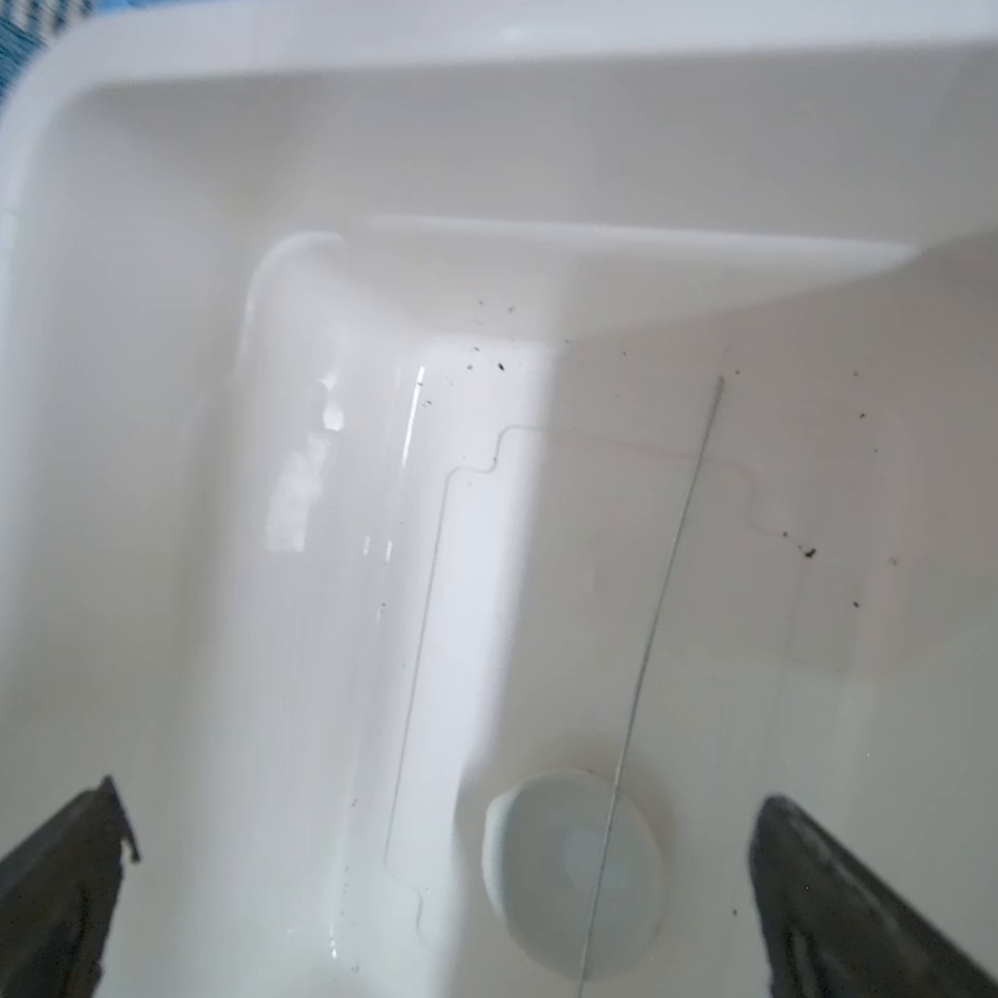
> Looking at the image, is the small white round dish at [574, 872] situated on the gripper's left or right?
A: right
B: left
A
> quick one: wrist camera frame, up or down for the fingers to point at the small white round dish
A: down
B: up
A
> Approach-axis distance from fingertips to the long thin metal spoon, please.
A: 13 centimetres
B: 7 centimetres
A
